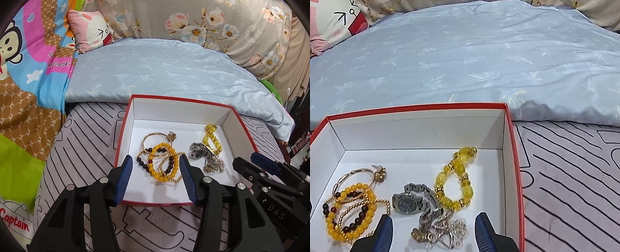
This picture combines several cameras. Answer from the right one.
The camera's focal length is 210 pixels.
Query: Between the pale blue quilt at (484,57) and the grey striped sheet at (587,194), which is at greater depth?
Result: the pale blue quilt
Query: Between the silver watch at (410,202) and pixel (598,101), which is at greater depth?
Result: pixel (598,101)
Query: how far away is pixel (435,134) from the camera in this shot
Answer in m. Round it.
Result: approximately 0.25 m
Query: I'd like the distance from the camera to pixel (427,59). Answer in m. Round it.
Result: approximately 0.42 m
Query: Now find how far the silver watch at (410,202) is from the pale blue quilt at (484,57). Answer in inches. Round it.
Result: approximately 12 in
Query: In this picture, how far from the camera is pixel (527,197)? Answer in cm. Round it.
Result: approximately 20 cm
